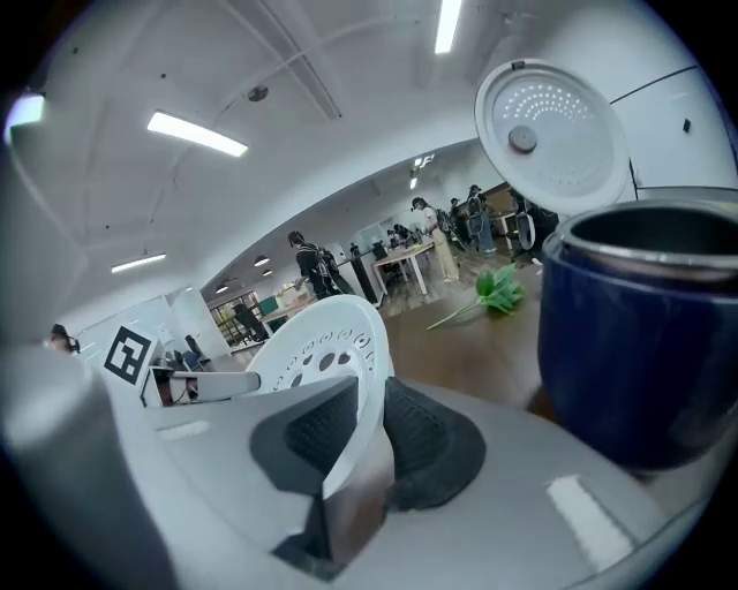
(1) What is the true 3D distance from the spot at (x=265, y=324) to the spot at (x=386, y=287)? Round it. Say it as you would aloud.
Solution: two hundred sixty-seven centimetres
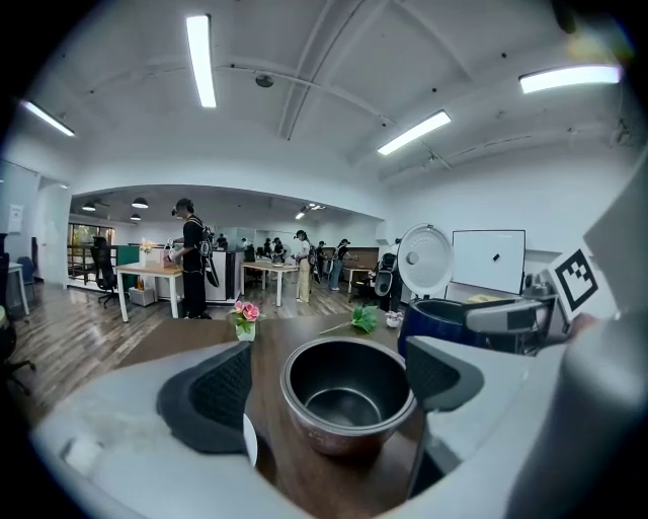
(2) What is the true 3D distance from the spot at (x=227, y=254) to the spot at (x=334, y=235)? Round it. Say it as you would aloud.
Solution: three hundred seventy-seven centimetres
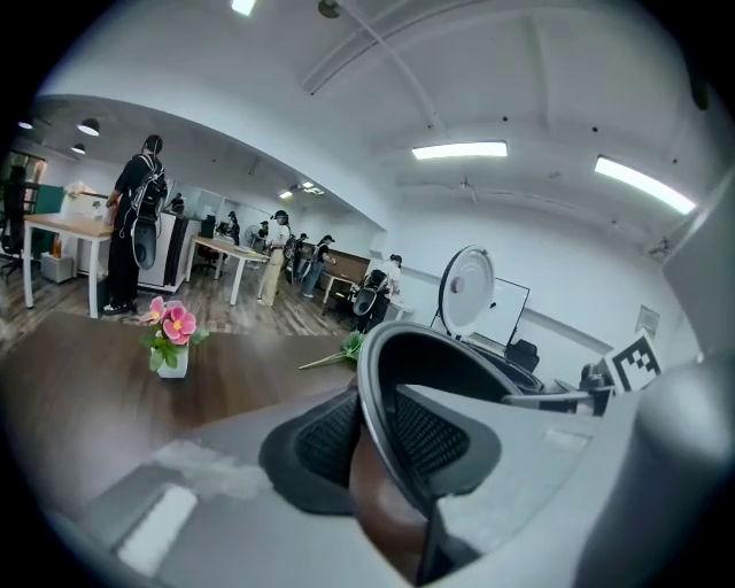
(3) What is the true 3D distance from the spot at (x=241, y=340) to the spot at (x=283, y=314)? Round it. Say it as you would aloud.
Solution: two hundred thirty-six centimetres
